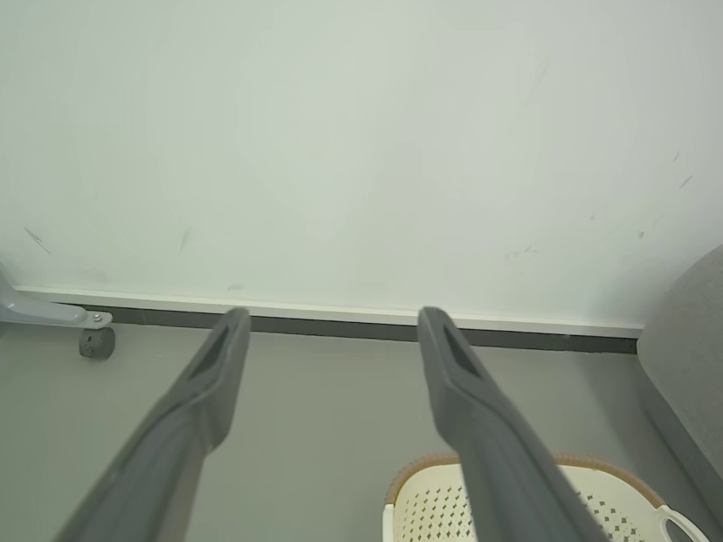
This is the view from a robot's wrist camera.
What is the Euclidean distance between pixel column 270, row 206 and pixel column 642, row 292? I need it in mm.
665 mm.
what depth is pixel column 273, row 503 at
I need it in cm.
52.4 cm.
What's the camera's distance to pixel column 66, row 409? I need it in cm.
59.6 cm.
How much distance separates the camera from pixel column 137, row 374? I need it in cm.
67.1 cm.
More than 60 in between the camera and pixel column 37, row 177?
No.
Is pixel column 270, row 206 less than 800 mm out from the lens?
Yes.
